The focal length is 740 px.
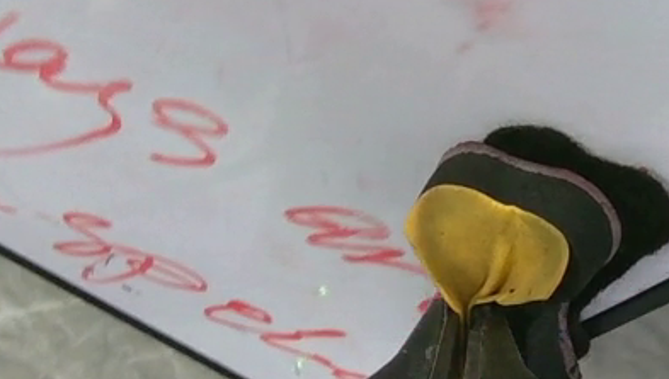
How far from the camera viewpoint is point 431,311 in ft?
0.438

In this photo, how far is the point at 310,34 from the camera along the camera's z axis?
0.147m

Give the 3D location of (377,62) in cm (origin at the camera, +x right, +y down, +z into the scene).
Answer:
(0.9, -2.4, 14.5)

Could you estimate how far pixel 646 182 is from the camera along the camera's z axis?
0.135 meters

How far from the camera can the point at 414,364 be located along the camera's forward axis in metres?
0.105

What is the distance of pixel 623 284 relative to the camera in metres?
0.157

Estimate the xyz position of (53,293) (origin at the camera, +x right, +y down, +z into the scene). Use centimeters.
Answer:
(-9.4, 3.6, 27.8)

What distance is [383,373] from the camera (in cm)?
10.4

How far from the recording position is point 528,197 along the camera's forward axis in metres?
0.134

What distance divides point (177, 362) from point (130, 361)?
0.66 inches

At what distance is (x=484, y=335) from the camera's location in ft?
0.381

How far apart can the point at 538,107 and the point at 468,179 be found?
0.062ft

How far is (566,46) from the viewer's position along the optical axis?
0.407 ft

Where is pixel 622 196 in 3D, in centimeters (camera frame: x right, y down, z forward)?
(5.7, 0.1, 14.0)
